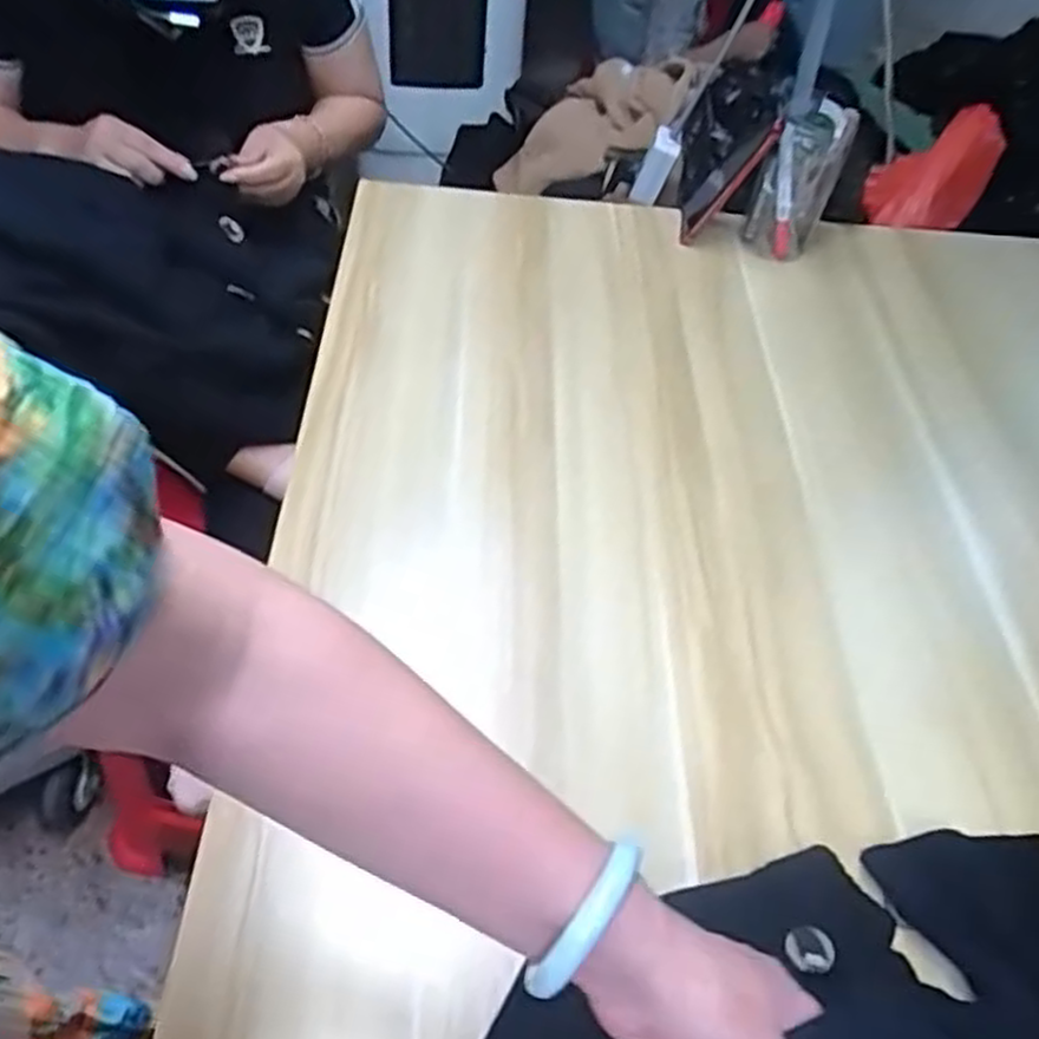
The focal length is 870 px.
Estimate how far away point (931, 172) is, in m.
1.047
